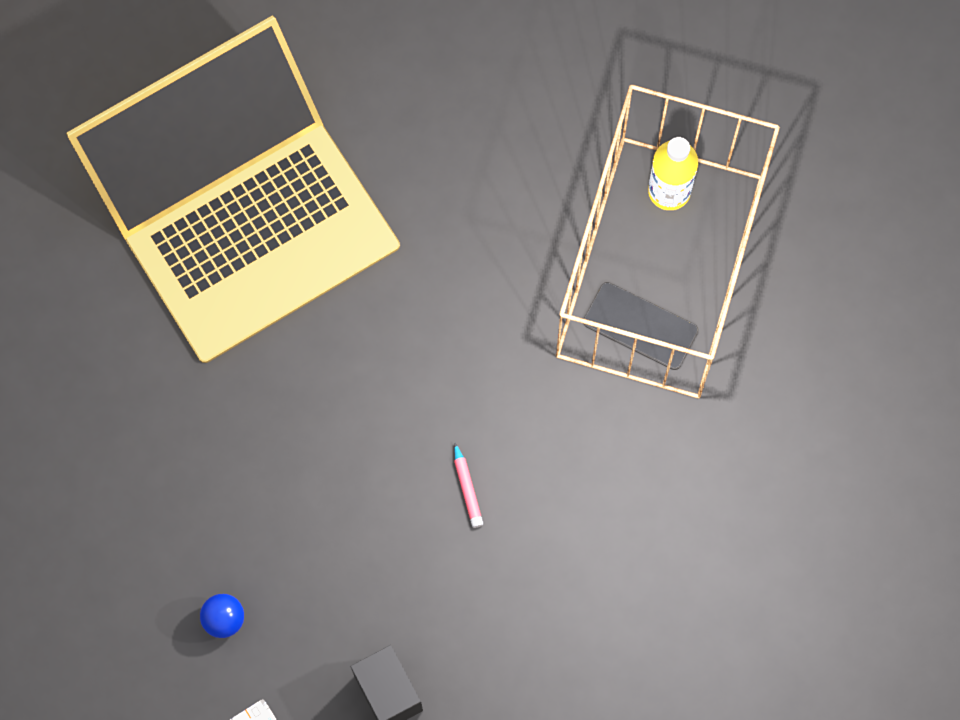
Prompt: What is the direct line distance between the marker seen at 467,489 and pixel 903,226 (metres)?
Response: around 0.73 metres

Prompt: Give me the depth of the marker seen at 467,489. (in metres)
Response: around 3.14 metres

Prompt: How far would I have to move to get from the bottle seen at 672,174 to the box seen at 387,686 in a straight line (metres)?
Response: around 0.80 metres

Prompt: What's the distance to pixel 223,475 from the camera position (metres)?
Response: around 3.16 metres

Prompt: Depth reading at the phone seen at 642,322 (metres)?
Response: around 3.21 metres

